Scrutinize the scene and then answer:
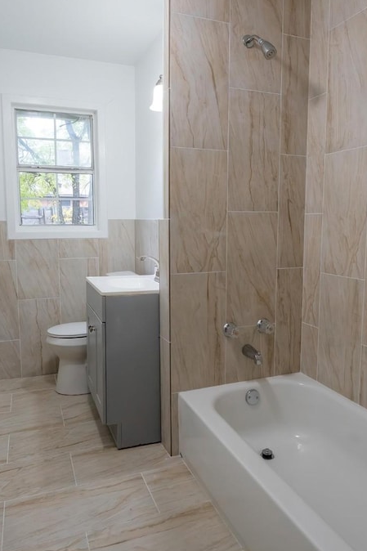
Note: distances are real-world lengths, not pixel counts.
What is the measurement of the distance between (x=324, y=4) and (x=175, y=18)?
0.82m

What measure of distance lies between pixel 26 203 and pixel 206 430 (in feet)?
7.91

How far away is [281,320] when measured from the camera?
2387 millimetres

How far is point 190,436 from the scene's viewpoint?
2.06 m

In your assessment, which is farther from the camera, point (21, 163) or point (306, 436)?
point (21, 163)

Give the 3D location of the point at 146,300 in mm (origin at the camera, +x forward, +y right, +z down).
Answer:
(2273, -203, 138)

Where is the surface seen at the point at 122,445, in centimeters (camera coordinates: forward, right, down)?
(230, -34, 95)

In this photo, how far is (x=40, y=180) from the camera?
338 centimetres

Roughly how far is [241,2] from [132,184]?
176cm

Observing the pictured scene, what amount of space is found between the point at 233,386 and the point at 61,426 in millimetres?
1126

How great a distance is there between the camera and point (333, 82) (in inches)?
82.7

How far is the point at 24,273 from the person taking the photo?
3.28 m

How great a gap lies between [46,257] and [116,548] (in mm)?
2271

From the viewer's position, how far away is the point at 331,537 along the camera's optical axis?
1.18 meters

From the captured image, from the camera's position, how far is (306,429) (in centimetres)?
222

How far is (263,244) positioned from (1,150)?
2.19 m

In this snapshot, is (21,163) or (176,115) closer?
(176,115)

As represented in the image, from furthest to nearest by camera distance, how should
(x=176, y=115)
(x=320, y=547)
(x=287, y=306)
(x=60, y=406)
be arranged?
(x=60, y=406)
(x=287, y=306)
(x=176, y=115)
(x=320, y=547)

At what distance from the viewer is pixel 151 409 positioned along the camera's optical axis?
2336mm

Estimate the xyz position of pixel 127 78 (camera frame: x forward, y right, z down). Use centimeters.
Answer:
(344, -47, -166)

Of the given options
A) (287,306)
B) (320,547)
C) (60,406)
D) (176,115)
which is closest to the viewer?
(320,547)

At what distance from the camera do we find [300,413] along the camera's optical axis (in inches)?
89.3

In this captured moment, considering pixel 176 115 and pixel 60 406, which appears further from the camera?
pixel 60 406
